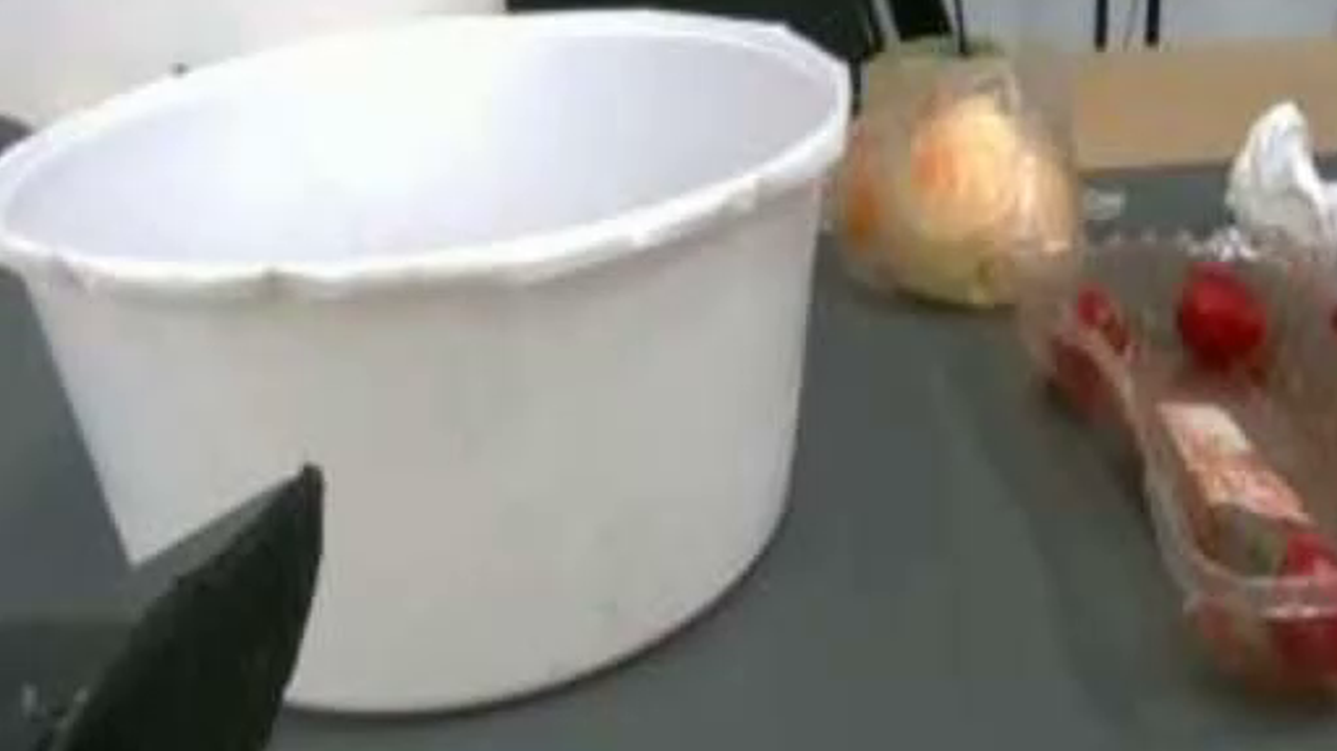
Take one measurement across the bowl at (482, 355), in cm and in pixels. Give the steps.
Real span ≈ 17.7 cm
Edges: (81, 431), (809, 294)
Span in the image = √((809 - 81)² + (431 - 294)²) = 741 px
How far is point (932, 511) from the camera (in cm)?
37.6
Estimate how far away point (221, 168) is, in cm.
41.8
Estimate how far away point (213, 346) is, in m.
0.27
